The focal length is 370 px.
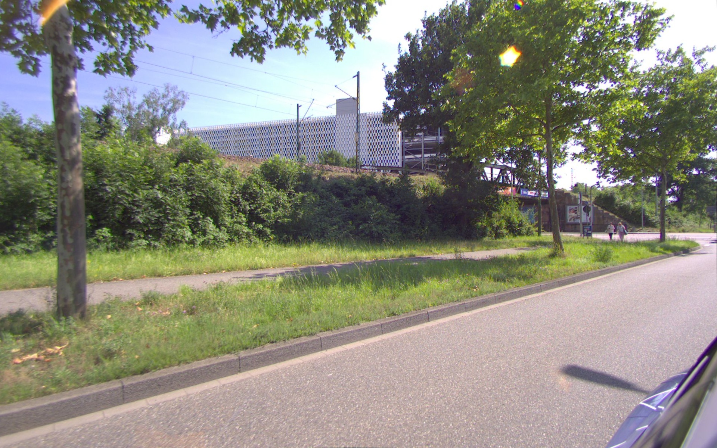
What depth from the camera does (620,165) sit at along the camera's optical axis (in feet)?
83.0

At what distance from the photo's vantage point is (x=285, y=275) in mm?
9874

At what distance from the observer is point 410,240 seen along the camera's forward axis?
23093 mm

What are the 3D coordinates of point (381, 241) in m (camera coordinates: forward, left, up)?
(21.07, -1.55, -1.19)

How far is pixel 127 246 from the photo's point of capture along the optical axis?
13.3m

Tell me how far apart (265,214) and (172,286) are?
9.69 metres

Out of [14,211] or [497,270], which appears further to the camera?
[14,211]

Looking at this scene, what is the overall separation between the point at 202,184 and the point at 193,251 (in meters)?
4.44

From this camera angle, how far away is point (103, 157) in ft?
52.9

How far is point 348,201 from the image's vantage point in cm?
2336

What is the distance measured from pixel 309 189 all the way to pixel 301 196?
371 centimetres

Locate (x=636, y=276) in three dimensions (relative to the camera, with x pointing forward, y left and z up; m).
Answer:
(10.29, -7.84, -1.52)

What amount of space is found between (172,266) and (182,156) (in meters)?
8.42

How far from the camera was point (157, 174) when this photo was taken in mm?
15150

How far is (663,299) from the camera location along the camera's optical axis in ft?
23.6

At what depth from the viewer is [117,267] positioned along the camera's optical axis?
417 inches

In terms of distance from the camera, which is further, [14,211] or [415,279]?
[14,211]

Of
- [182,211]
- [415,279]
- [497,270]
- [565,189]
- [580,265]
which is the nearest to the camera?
[415,279]

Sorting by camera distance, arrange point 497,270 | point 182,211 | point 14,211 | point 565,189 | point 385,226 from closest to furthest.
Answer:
point 497,270 → point 14,211 → point 182,211 → point 385,226 → point 565,189

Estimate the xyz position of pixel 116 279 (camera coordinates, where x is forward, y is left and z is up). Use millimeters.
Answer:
(8998, 5759, -1404)

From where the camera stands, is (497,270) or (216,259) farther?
(216,259)

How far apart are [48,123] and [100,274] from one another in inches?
438

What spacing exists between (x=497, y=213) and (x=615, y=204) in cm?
3915
